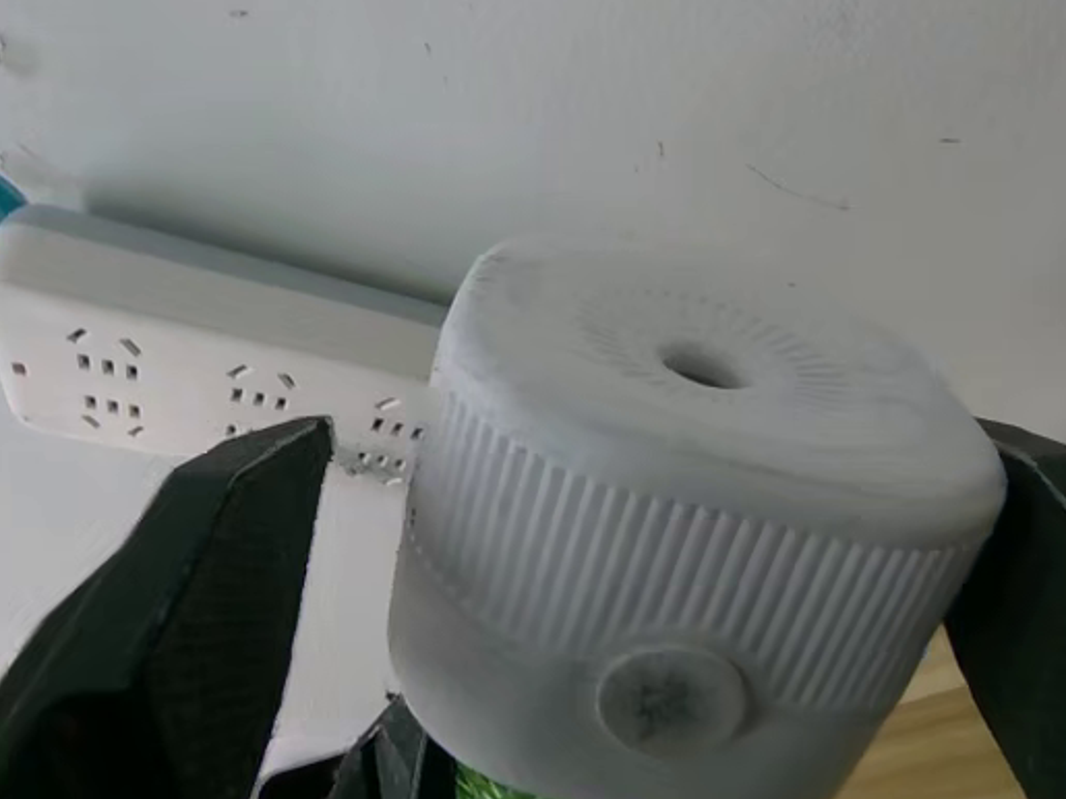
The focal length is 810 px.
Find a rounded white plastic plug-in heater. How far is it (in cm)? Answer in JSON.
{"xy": [706, 504], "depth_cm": 6.8}
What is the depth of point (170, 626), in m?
0.061
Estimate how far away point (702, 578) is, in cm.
6.8
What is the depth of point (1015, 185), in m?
0.206
